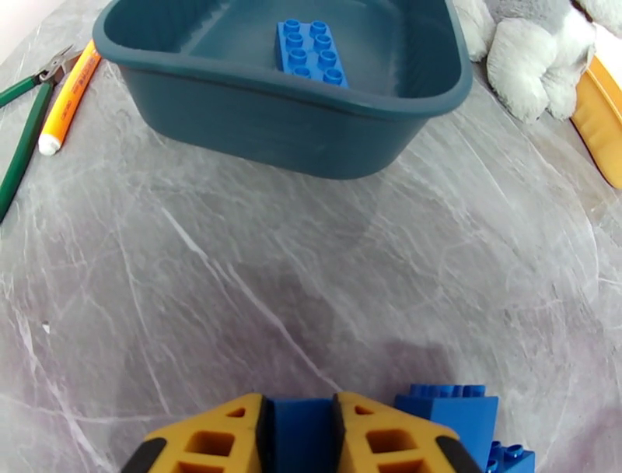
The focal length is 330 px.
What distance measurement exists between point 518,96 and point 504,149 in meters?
0.054

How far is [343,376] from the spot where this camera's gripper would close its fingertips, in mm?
34

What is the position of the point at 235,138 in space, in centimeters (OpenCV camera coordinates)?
(-2.6, -4.2, 12.3)

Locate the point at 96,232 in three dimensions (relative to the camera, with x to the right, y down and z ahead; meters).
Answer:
(-0.093, -0.005, 0.126)

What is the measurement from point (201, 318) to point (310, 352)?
44 millimetres

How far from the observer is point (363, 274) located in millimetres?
137

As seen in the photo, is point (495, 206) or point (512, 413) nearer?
point (512, 413)

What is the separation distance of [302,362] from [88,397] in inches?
3.68

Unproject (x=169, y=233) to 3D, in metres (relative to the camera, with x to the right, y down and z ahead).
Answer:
(-0.057, -0.004, 0.131)

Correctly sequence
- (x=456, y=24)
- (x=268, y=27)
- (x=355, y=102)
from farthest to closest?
1. (x=268, y=27)
2. (x=456, y=24)
3. (x=355, y=102)

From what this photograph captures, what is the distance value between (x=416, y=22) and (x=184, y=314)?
23.3 centimetres

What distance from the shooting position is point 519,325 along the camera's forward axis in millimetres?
139

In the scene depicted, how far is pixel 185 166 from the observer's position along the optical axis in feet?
0.472

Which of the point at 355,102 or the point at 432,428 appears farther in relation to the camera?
the point at 355,102

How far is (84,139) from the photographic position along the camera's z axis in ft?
0.466

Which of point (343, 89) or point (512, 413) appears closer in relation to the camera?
point (343, 89)

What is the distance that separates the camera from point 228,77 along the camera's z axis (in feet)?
0.276

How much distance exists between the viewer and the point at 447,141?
0.174 metres

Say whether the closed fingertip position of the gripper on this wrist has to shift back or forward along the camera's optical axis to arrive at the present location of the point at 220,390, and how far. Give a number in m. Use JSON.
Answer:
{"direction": "forward", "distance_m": 0.022}

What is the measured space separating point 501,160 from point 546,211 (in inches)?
1.87

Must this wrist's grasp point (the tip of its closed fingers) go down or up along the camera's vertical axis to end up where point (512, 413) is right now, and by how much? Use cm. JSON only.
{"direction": "down", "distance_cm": 3.9}

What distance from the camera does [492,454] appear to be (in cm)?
9.5

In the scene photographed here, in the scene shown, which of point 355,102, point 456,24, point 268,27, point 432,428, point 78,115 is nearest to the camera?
point 432,428

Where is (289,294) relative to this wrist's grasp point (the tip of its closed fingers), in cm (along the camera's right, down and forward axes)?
(-0.7, -2.8, 4.0)

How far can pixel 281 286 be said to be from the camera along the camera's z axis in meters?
0.131

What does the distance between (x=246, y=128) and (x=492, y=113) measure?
7.44 inches

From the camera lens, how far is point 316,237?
0.140m
